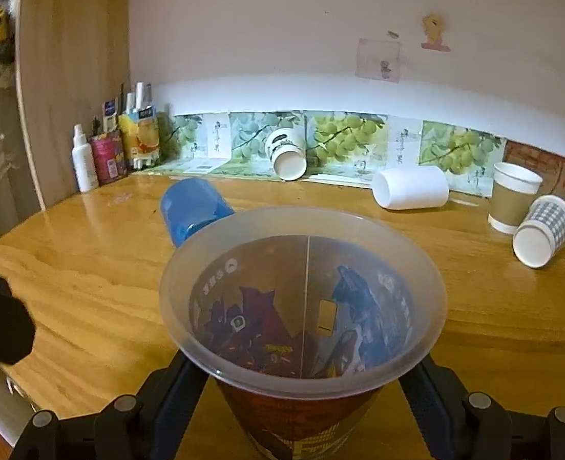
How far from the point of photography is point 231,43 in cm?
53.3

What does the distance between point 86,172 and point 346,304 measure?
60.3 centimetres

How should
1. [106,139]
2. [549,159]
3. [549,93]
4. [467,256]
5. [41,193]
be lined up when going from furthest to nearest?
[106,139] → [41,193] → [549,159] → [549,93] → [467,256]

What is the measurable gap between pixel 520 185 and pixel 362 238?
328 millimetres

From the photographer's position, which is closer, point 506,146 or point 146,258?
point 146,258

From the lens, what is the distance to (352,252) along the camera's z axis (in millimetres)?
124

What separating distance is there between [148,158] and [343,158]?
0.403 metres

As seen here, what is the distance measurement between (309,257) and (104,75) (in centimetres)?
68.5

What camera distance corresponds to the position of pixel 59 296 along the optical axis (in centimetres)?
26.3

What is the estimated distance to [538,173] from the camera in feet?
1.425

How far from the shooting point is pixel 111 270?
303mm

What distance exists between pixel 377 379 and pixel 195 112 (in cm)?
66.2

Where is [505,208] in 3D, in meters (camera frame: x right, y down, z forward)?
(0.287, -0.034, 0.337)

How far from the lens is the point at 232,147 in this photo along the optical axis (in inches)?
24.95

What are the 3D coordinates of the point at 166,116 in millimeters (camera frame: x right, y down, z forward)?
(-264, -258, 651)

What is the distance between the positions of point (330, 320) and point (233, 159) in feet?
1.795

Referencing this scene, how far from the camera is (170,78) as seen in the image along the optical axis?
23.90 inches

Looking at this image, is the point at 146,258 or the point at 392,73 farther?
the point at 392,73

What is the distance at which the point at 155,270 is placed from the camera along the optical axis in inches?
11.81

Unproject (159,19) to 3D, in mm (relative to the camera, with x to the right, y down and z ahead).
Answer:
(-278, -468, 546)

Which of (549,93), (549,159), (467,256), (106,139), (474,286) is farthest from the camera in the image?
(106,139)

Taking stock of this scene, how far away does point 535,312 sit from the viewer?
0.214m

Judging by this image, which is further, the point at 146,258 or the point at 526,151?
the point at 526,151
